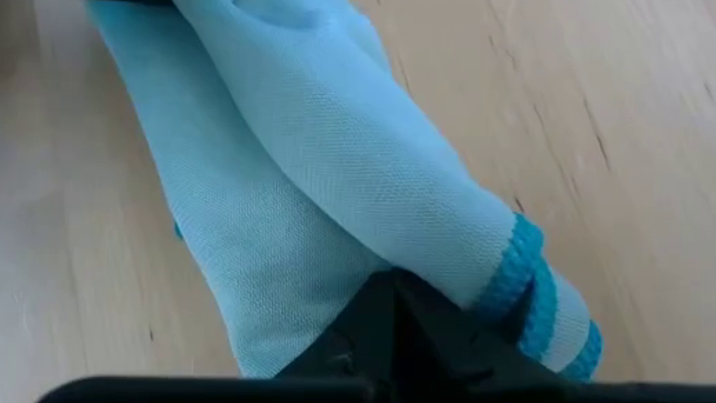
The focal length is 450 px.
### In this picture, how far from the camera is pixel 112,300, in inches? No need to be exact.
4

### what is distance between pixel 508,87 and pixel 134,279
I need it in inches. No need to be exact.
4

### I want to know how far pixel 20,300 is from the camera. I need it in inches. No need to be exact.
4

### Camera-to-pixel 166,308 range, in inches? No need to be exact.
4

